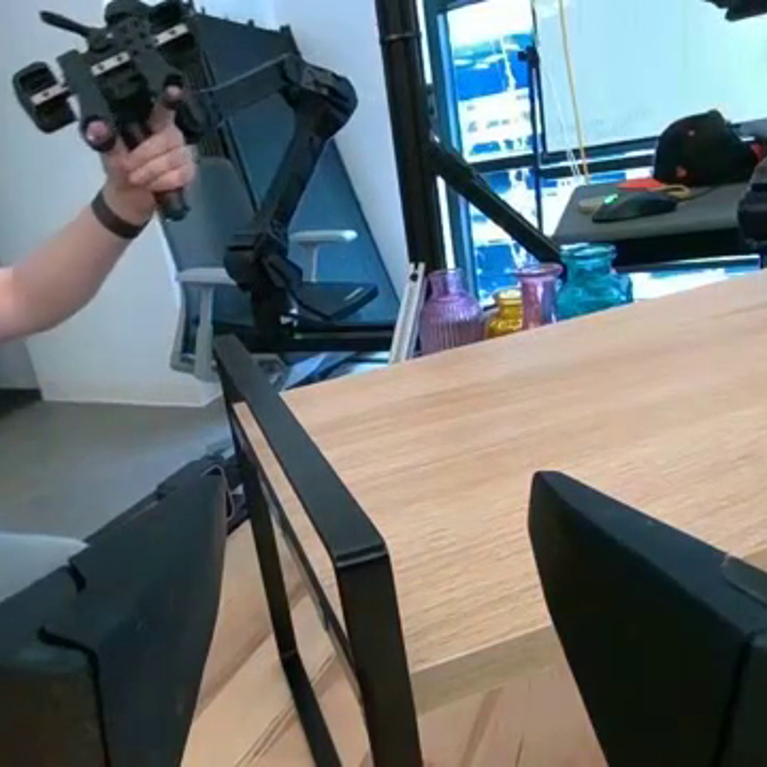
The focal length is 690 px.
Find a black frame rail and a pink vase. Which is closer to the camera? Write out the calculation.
Black frame rail: pixel (371, 650), depth ≈ 13.4 cm
Pink vase: pixel (452, 312), depth ≈ 63.6 cm
Comparison: 13.4 < 63.6
Closer: black frame rail
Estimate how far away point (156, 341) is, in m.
3.498
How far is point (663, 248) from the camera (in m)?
1.082
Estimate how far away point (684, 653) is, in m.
0.068
